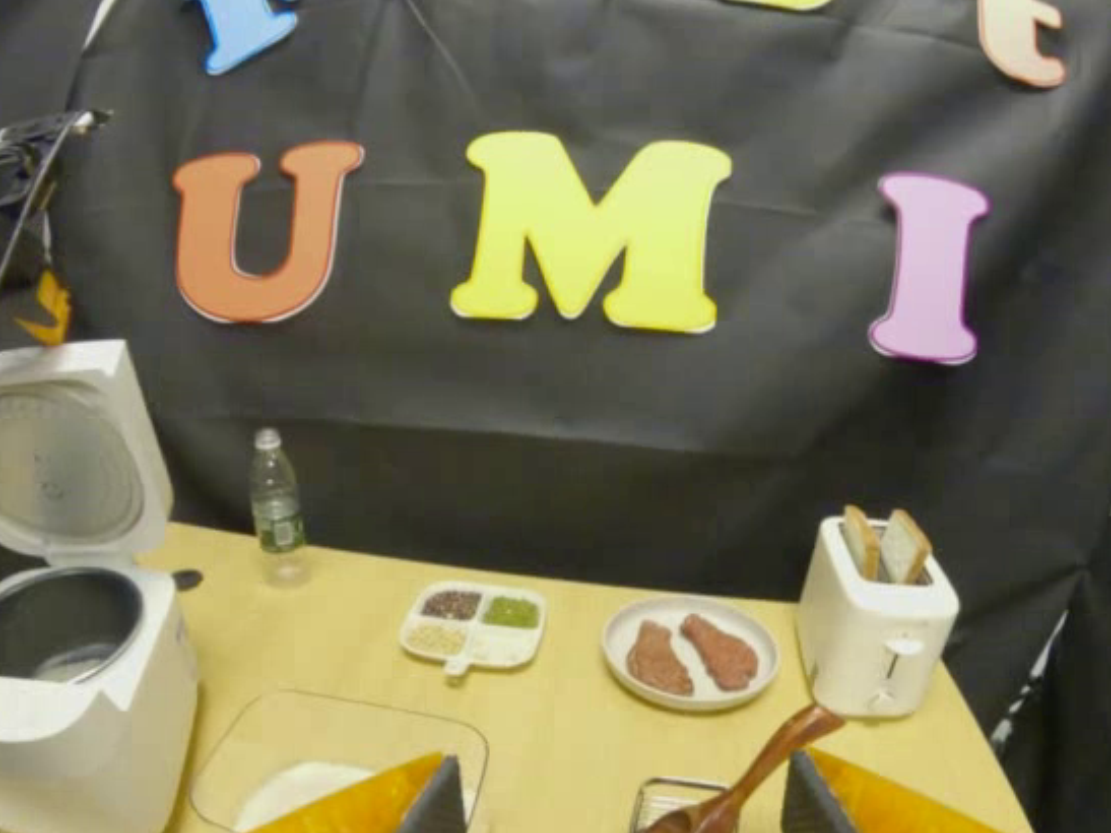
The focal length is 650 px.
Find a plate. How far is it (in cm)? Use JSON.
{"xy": [661, 608], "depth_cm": 81.5}
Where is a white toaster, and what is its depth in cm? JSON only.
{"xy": [876, 624], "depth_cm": 59.7}
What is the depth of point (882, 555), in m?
0.705
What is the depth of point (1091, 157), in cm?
71.1
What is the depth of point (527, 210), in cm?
80.4
